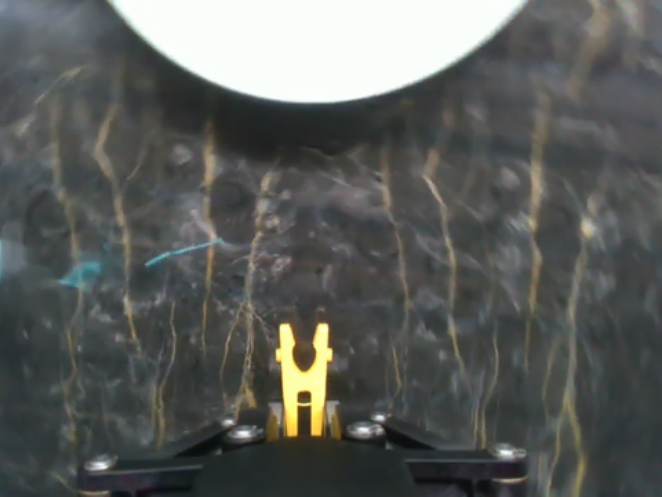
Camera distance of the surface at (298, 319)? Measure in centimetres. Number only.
28.7
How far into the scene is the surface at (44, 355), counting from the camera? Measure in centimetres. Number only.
28.4
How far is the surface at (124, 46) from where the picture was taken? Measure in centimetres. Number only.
27.6
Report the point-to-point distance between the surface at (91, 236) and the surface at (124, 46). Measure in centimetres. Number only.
8.7
